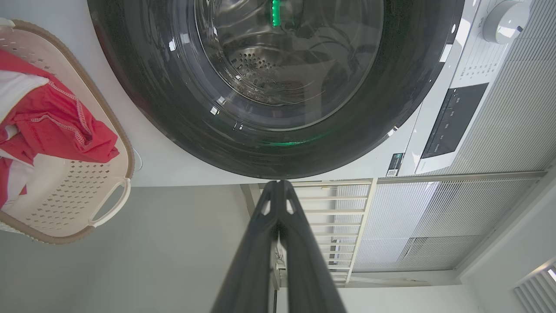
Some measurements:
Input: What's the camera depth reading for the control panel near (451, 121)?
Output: It's about 0.365 meters away.
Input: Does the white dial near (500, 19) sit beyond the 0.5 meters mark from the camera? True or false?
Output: false
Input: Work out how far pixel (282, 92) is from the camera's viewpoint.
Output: Roughly 0.414 meters from the viewpoint.
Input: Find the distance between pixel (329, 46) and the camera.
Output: 0.355 meters from the camera.
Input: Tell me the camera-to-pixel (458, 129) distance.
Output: That's 0.373 meters.
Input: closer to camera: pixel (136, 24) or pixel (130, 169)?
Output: Pretty sure it's pixel (136, 24).
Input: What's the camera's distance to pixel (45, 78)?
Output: Approximately 0.289 meters.
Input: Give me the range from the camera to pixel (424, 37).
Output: Close to 0.276 meters.
